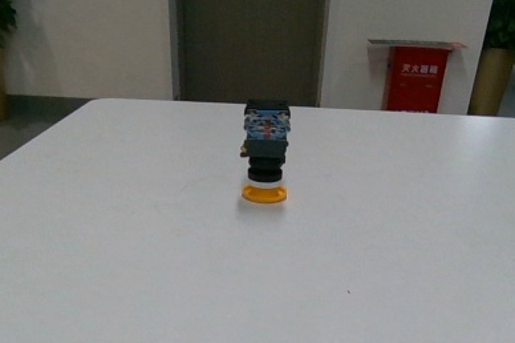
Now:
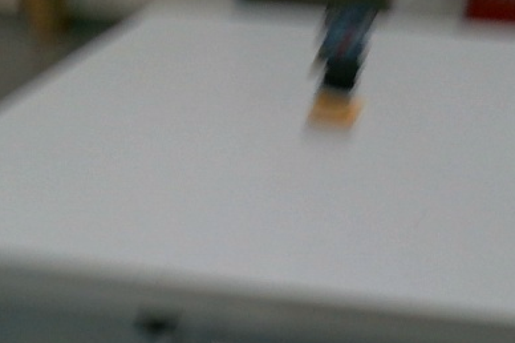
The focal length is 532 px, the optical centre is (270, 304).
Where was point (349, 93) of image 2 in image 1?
[279, 174]
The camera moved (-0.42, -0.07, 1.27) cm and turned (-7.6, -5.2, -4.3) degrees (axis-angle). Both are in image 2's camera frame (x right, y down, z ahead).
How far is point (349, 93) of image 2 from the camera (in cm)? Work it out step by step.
Same point in image 1: (279, 174)
Lens distortion: small
Corrected for the turn = (279, 174) rotated by (7.6, 5.2, 4.3) degrees = (342, 98)
Parallax in x = 342 - 349 = -7 px, too small to triangulate
Depth by eye: about 36.9 cm
